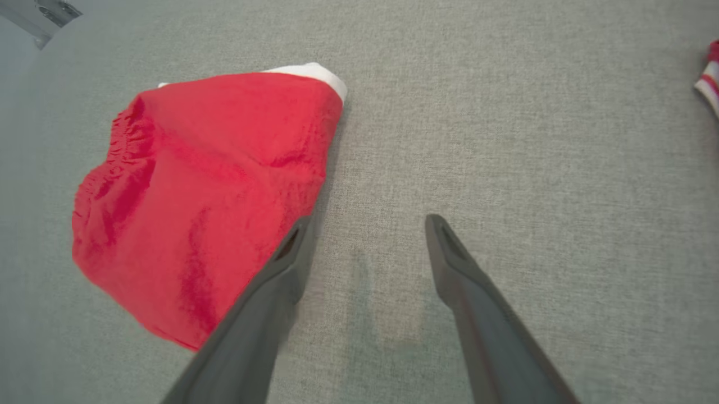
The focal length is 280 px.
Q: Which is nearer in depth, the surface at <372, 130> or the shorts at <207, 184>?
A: The shorts at <207, 184> sits closer.
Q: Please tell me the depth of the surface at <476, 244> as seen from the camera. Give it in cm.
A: It's roughly 15.3 cm from the lens.
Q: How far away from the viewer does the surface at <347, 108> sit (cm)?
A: Around 19.5 cm.
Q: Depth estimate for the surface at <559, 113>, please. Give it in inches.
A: Around 6.3 in.
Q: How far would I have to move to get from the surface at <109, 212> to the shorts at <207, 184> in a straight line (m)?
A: That's roughly 0.065 m.
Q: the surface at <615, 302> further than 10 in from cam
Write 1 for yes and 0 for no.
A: 0
